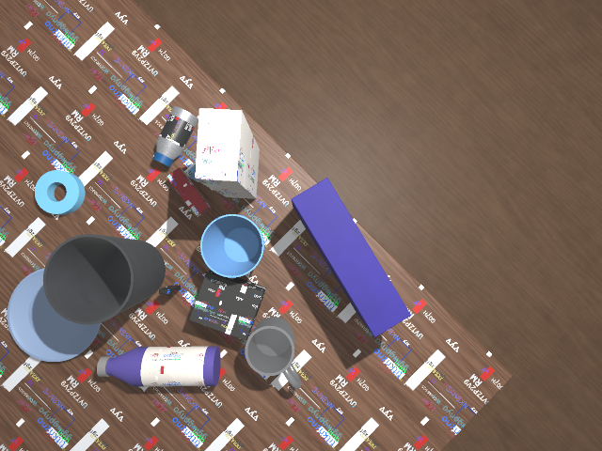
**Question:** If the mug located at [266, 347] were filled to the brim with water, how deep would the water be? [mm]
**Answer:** 79

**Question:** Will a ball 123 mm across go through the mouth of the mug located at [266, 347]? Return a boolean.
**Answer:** False

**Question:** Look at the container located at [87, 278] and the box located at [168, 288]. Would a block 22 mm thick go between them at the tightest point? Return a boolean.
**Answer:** False

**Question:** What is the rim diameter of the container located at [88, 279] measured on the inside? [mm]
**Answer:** 111

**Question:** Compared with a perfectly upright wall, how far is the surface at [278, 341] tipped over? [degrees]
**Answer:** 90

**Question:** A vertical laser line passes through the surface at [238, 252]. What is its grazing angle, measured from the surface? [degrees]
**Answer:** 90

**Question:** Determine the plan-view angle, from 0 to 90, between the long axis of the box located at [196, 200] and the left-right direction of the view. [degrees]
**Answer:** 53

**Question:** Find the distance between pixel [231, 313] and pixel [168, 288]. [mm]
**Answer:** 105

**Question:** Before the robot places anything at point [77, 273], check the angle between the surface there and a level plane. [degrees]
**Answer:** 87

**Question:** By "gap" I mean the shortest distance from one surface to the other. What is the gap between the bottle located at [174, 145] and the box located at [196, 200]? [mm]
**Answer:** 11

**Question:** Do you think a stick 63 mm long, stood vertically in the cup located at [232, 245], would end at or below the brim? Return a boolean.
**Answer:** True

